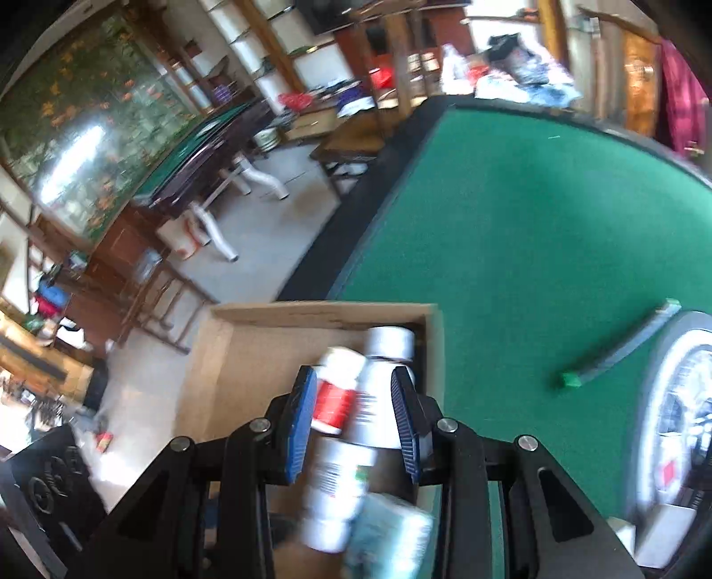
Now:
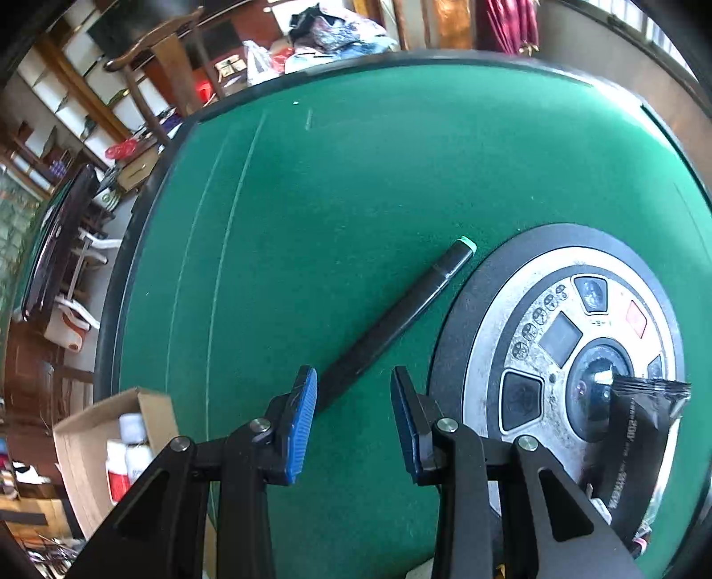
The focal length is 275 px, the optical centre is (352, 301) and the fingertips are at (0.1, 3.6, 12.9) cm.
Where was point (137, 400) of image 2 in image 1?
[422, 317]
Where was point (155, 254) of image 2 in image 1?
[412, 207]
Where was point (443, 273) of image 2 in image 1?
[660, 314]
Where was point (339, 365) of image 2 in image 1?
[590, 358]
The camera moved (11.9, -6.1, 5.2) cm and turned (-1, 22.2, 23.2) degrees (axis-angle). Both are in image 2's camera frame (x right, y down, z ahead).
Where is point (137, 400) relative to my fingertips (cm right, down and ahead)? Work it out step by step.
Match in image 1: (422, 317)
Lens distortion: too large to triangulate
Depth ≈ 14.1 cm
Right of the camera ≈ -15.3 cm
Down from the camera ≈ 7.0 cm
Offset = (right, down, depth) − fingertips = (-15.3, 7.0, 14.1) − (0.1, 3.6, 12.9) = (-15.4, 3.4, 1.2) cm
Between the fingers? no
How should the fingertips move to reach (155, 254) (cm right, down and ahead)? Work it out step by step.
Match in image 1: (412, 207)
Lens distortion: too large to triangulate
Depth ≈ 23.2 cm
Right of the camera ≈ -20.7 cm
Down from the camera ≈ -4.9 cm
Offset = (right, down, depth) − fingertips = (-20.7, -4.9, 23.2) − (0.1, 3.6, 12.9) = (-20.8, -8.5, 10.3) cm
Between the fingers? no
